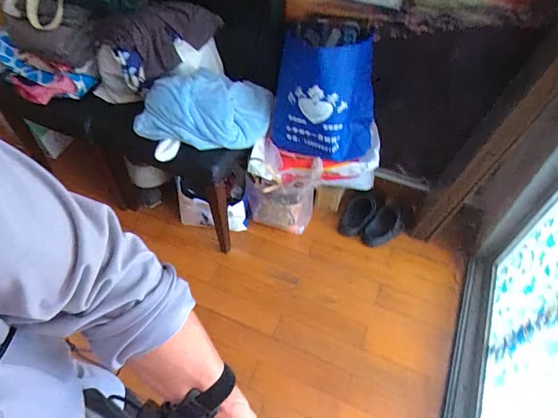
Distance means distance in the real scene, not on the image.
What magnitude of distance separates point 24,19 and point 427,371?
1876 mm

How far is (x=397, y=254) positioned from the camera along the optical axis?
1592 millimetres

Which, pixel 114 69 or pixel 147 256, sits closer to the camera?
pixel 147 256

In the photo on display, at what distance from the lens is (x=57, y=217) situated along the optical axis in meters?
0.289

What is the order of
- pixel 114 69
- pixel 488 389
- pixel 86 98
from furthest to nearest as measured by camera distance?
pixel 86 98 > pixel 114 69 > pixel 488 389

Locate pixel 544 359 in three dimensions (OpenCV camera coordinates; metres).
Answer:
(0.634, 0.358, 0.927)

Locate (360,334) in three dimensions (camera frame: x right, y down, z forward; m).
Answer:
(0.289, 0.448, 1.382)

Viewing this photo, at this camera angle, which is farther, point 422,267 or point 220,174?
point 422,267

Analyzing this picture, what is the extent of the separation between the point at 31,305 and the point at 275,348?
1.158 m

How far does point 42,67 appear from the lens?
1.431 metres

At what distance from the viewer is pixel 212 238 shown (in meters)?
1.638

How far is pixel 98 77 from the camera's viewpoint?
134.4 centimetres

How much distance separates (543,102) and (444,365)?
876 mm

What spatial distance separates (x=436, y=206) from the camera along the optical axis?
1510mm

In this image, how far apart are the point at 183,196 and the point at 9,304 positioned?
121.9cm

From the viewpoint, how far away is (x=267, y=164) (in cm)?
131.0

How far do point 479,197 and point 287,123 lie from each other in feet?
2.526

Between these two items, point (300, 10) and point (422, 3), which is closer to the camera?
point (422, 3)

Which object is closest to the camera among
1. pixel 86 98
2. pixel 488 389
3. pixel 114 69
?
pixel 488 389

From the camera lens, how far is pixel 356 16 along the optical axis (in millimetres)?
1232

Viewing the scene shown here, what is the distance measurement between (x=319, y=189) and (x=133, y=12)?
896mm

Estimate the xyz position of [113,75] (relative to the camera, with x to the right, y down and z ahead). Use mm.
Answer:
(-555, -446, 1301)

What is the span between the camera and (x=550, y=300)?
1001 millimetres
